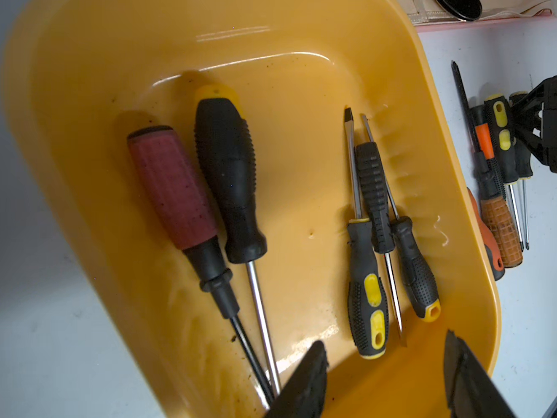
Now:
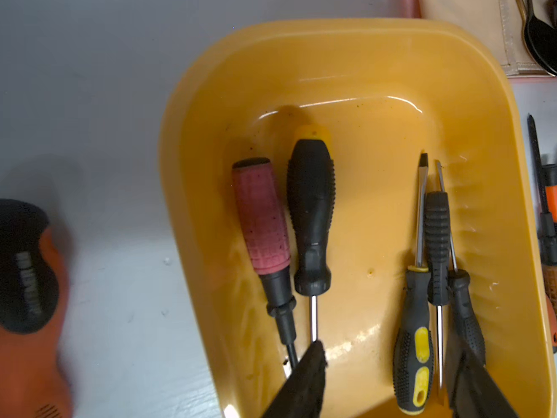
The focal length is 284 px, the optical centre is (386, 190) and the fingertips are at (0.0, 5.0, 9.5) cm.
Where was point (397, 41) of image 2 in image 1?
out of view
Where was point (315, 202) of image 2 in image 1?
[231, 164]
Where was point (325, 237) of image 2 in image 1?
[252, 201]
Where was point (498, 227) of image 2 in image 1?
[425, 168]
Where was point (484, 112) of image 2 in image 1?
[392, 55]
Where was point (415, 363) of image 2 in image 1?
[368, 309]
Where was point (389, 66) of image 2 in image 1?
[289, 15]
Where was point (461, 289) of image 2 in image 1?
[405, 233]
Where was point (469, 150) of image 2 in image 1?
[388, 96]
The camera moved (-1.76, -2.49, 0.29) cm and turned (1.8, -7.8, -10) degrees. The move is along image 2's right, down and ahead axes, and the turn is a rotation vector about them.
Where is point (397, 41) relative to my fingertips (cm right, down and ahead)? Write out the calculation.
Match in image 1: out of view, so can't triangulate
Estimated depth: about 13.1 cm
Right of the camera: about 0.6 cm
Down from the camera: about -6.4 cm
From the fingertips = (right, down, depth) - fingertips = (0.6, -6.4, 13.1) - (0.0, 5.0, 9.5) = (0.6, -11.4, 3.6) cm
Would the fingertips close on that exact spot? no
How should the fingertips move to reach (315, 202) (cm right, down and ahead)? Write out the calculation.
Match in image 1: (231, 164)
Lens distortion: small
With the camera's turn undone = (231, 164) rotated by (-1.8, 7.8, 10) degrees = (284, 153)
Disparity in y = 153 - 202 = -49 px
Pixels from centre = 153 - 190 = -37 px
Depth = (focal length * move down - pixels from centre * move ahead) / disparity = (284 * (-2.49) - (-37) * 0.29) / (-49) = (-707.16 - (-10.73)) / (-49) = -696.43 / (-49) = 14.2 cm
Right of the camera = (x - centre x) * depth / focal length = (315 - 386) * 14.2 / 284 = -3.5 cm
Down from the camera = (y - centre y) * depth / focal length = (202 - 190) * 14.2 / 284 = 0.6 cm
From the fingertips = (right, down, depth) - fingertips = (-3.5, 0.6, 14.2) - (0.0, 5.0, 9.5) = (-3.5, -4.4, 4.7) cm
Would the fingertips close on that exact spot? no
